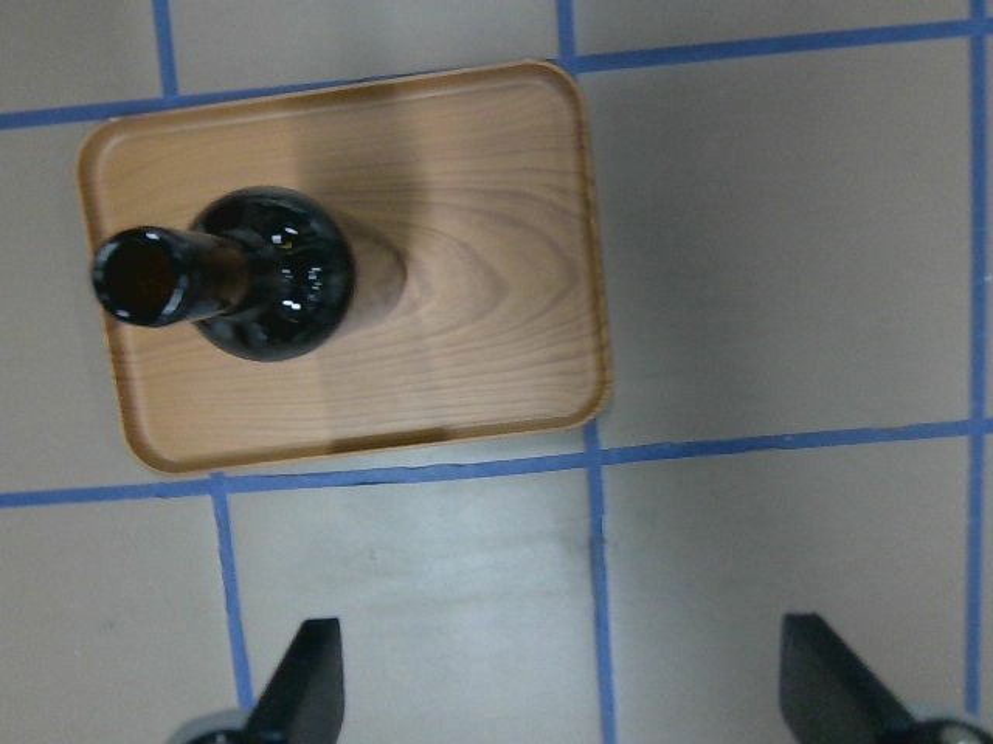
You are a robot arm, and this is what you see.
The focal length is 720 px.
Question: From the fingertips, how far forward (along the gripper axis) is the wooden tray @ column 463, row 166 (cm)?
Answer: Around 29.6 centimetres

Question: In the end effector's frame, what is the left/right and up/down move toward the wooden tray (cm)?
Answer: Left 3.6 centimetres, then up 15.4 centimetres

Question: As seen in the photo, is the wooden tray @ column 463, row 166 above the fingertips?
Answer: Yes

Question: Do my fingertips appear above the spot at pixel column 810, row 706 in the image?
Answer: Yes

